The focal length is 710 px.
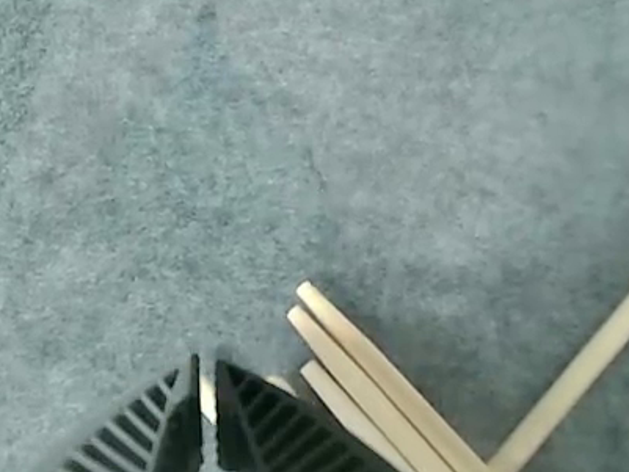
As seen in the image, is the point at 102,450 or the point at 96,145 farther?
the point at 96,145

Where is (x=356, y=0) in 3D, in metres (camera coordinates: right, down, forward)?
(0.010, -0.054, 0.167)

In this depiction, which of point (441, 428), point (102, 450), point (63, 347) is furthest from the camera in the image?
point (63, 347)

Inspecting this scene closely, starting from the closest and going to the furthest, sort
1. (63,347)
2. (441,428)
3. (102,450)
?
(102,450)
(441,428)
(63,347)

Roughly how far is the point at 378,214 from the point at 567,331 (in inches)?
1.77

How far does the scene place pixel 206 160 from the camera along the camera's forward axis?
0.539 feet

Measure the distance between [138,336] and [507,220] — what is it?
0.277 feet

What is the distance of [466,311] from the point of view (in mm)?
151

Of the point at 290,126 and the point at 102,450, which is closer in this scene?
the point at 102,450

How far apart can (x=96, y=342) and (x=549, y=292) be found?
9.9 cm

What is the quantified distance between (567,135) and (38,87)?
0.12 m

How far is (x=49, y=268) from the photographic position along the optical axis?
164mm

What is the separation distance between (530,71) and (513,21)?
0.48 inches

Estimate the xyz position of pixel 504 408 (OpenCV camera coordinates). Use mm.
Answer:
(38, 35, 146)

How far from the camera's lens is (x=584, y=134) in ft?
0.51

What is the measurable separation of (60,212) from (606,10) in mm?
130

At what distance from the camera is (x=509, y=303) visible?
150mm

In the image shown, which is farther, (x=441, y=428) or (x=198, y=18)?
(x=198, y=18)

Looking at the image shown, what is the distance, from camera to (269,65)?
0.548 feet

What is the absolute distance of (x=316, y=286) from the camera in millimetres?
155

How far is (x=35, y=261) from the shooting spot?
0.17 metres

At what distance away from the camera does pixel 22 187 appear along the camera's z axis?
16.9 centimetres

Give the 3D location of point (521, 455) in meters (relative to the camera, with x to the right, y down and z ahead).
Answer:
(0.040, 0.043, 0.142)
